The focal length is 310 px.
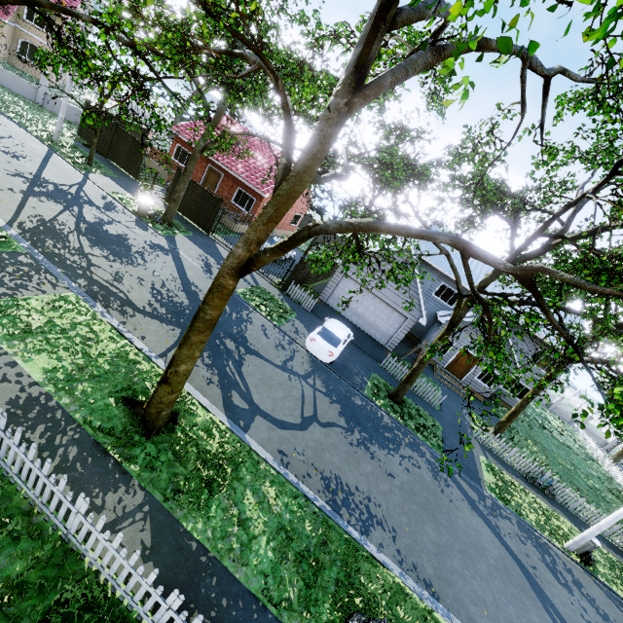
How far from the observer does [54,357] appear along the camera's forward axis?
7.74 meters

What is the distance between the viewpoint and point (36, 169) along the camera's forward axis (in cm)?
1553

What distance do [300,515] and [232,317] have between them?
862cm

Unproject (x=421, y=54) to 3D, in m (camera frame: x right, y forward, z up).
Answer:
(1.80, 5.08, 4.20)

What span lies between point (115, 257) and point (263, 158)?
18523mm

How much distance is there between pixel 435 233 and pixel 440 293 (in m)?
22.8

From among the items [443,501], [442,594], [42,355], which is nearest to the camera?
[42,355]

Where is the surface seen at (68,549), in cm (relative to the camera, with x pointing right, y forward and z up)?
(-393, 504, -385)

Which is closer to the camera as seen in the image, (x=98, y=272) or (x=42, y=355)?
(x=42, y=355)

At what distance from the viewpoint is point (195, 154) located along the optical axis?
17.5 m

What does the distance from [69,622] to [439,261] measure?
26.9 metres

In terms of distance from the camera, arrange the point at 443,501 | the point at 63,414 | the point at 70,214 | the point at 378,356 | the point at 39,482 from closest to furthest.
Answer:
the point at 39,482
the point at 63,414
the point at 443,501
the point at 70,214
the point at 378,356

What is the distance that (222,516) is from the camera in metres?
6.85

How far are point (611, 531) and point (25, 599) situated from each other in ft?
79.9

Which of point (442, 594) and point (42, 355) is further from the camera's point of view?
point (442, 594)

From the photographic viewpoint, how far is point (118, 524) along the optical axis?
225 inches

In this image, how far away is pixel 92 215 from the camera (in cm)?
1488

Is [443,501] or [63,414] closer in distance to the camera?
[63,414]

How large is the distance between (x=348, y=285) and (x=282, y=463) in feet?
44.1

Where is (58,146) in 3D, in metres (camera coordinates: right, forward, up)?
(-15.61, 19.25, 10.20)

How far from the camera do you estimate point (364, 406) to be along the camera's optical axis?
14.2 m

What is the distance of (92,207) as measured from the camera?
15539mm

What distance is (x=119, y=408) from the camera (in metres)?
7.53
